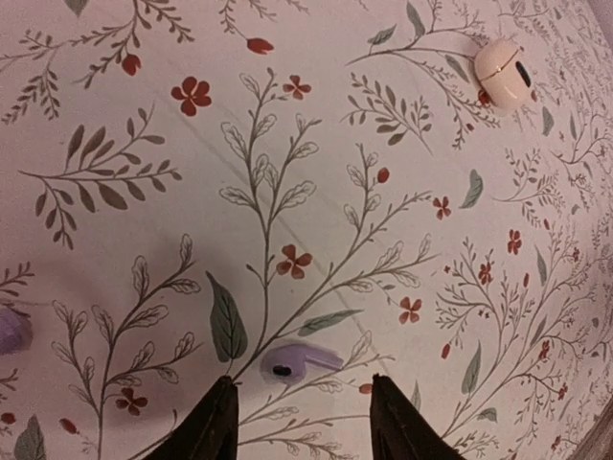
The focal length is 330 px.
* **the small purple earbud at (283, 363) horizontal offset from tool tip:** left 0.8 cm
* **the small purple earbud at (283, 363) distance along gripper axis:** 2.6 cm
